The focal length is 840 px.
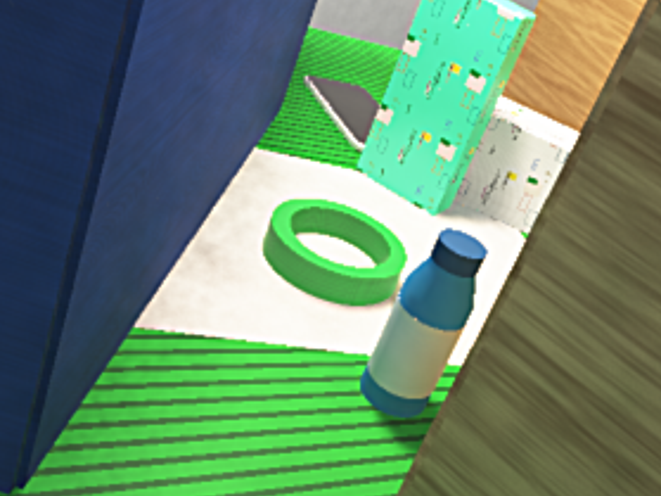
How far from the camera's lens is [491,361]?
13.14 inches

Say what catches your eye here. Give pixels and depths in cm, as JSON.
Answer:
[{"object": "bottle", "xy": [425, 326], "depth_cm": 46.7}, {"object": "box", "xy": [444, 91], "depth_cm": 70.6}]

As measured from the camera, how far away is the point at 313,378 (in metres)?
0.506

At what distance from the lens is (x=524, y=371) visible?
323 millimetres

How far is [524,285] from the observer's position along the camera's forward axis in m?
0.317

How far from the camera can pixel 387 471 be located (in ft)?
1.503

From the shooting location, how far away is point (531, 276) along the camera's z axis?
1.031ft
